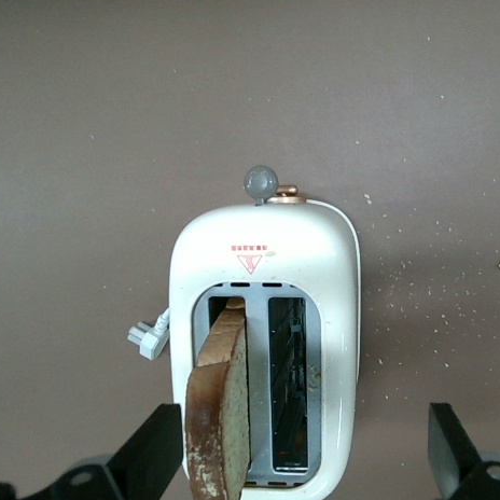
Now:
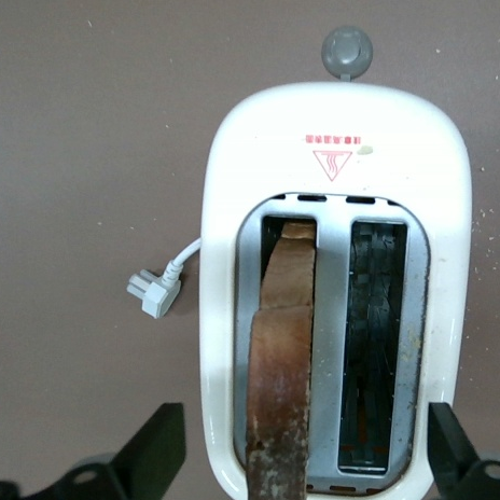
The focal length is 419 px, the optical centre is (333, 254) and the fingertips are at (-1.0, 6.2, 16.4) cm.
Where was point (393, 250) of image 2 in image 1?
[299, 315]
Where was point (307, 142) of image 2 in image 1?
[232, 250]
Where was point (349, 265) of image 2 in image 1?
[269, 327]
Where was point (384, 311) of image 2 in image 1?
[297, 357]
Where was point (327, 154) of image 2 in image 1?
[246, 257]
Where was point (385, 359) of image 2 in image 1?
[303, 390]
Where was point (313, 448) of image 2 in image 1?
[254, 455]
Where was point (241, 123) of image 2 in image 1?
[189, 239]
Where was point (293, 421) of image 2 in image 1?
[211, 434]
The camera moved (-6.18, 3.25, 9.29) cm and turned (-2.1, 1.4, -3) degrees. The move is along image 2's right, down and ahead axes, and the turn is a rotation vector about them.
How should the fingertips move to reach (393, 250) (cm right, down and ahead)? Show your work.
Same point in image 1: (299, 315)
Lens distortion: small
Without the rotation = (299, 315) rotated by (2.1, -1.4, 3) degrees = (286, 297)
Parallax in x = 286 − 393 = -107 px
Pixels from centre = 286 − 333 = -47 px
Depth = (focal length × move right − pixels from centre × move ahead) / parallax = (419 × (-6.18) − (-47) × 9.29) / (-107) = (-2589.42 − (-436.63)) / (-107) = -2152.79 / (-107) = 20.1 cm
Right of the camera = (x − centre x) × depth / focal length = (393 − 333) × 20.1 / 419 = 2.9 cm
Down from the camera = (y − centre y) × depth / focal length = (250 − 254) × 20.1 / 419 = -0.2 cm
From the fingertips = (right, down, depth) − fingertips = (2.9, -0.2, 20.1) − (-1.0, 6.2, 16.4) = (3.9, -6.4, 3.7) cm
Between the fingers? no
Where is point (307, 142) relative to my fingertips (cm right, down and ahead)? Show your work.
Same point in image 1: (232, 250)
Lens distortion: small
Without the rotation = (232, 250) rotated by (2.1, -1.4, 3) degrees = (222, 229)
Parallax in y = 229 − 142 = 87 px
Pixels from centre = 229 − 254 = -25 px
Depth = (focal length × move down − pixels from centre × move ahead) / parallax = (419 × 3.25 − (-25) × 9.29) / 87 = (1361.75 − (-232.25)) / 87 = 1594 / 87 = 18.3 cm
Right of the camera = (x − centre x) × depth / focal length = (307 − 333) × 18.3 / 419 = -1.1 cm
Down from the camera = (y − centre y) × depth / focal length = (142 − 254) × 18.3 / 419 = -4.9 cm
From the fingertips = (right, down, depth) − fingertips = (-1.1, -4.9, 18.3) − (-1.0, 6.2, 16.4) = (-0.1, -11.1, 1.9) cm
Between the fingers? no
